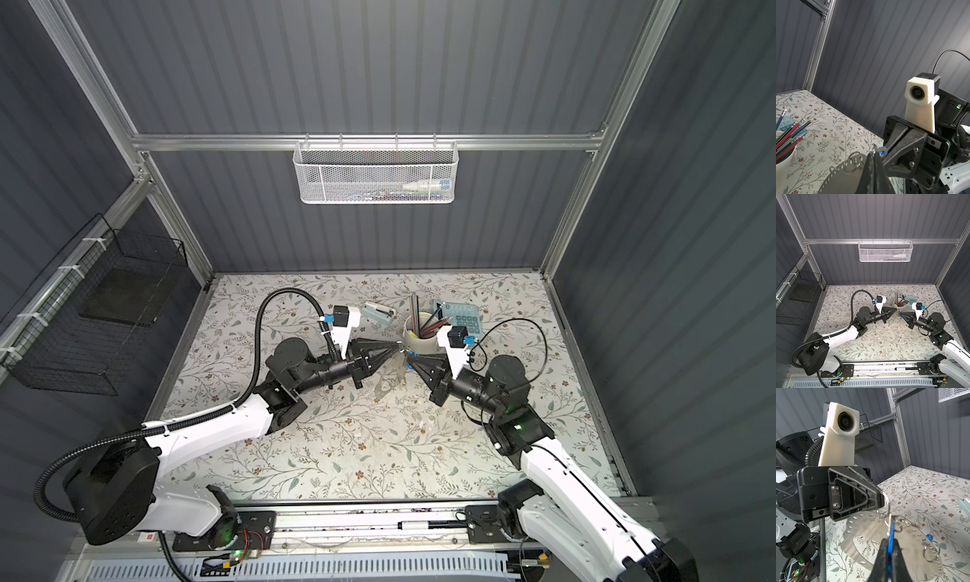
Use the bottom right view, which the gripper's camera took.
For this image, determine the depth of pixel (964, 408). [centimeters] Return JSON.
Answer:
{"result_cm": 39.9}
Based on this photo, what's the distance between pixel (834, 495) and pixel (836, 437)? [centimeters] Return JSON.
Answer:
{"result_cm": 7.2}
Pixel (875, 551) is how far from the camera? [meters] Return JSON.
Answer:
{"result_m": 0.393}
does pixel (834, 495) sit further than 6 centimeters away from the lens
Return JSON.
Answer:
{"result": true}
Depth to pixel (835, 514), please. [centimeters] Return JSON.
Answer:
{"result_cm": 15.0}
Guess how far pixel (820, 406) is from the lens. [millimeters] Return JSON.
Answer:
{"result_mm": 624}
